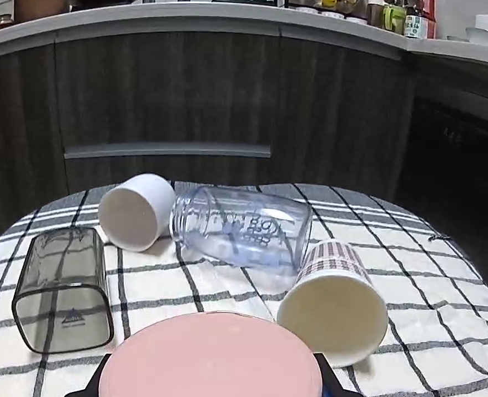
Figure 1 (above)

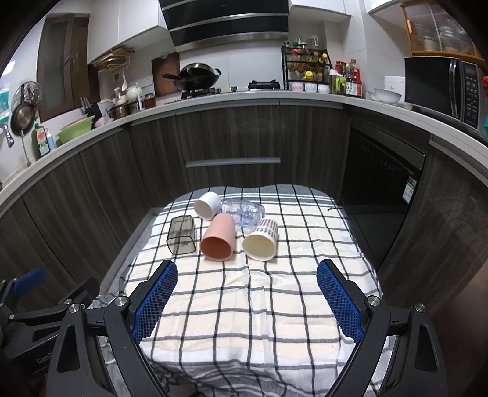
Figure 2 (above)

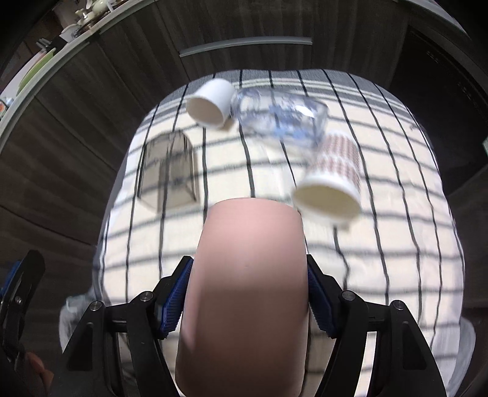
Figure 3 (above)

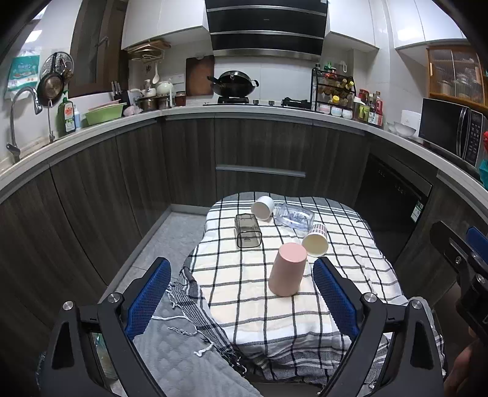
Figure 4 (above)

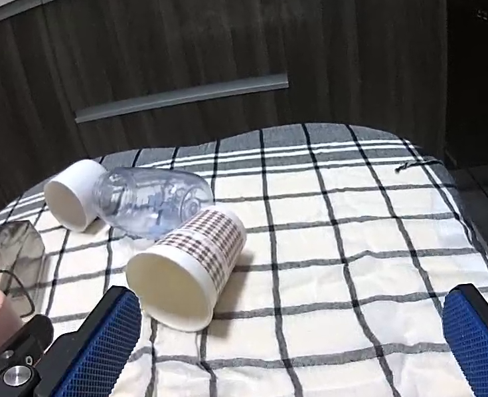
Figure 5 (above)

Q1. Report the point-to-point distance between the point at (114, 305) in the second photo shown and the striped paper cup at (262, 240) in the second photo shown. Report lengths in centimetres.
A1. 34.0

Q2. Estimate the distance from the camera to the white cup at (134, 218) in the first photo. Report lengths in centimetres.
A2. 31.8

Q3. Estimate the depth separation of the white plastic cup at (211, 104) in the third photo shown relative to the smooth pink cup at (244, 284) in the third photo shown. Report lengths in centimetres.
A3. 15.6

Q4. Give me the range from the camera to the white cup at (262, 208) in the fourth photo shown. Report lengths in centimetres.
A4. 60.6

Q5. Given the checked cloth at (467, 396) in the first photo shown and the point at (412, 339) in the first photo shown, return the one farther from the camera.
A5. point at (412, 339) in the first photo shown

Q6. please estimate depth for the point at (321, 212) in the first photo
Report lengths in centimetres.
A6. 45.4

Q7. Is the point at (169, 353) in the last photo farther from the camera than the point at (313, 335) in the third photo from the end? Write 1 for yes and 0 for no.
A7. 1

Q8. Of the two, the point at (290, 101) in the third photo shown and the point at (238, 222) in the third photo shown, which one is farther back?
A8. point at (290, 101) in the third photo shown

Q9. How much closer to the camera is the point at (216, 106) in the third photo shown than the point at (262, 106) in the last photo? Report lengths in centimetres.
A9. 79.7

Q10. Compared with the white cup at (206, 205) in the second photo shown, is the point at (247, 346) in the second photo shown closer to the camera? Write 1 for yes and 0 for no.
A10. 1

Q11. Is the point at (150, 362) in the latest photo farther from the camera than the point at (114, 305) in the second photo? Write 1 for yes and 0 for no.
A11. 1

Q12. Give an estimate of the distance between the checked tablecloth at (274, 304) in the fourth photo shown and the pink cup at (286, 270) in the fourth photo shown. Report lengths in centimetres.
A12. 9.0

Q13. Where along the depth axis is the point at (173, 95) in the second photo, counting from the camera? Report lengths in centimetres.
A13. 134.5

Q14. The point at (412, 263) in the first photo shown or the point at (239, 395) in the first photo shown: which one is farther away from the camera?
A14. point at (412, 263) in the first photo shown

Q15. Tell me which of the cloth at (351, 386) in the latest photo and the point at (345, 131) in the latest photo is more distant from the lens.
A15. point at (345, 131) in the latest photo

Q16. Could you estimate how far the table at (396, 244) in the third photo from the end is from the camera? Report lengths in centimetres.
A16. 17.8

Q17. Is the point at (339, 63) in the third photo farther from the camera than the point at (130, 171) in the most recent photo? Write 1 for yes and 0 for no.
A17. 1

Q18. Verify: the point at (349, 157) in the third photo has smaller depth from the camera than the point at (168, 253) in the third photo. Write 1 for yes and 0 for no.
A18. 1

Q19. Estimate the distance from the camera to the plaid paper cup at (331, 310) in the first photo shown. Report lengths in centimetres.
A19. 20.7

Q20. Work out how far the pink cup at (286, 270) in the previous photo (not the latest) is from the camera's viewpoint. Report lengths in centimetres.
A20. 34.2

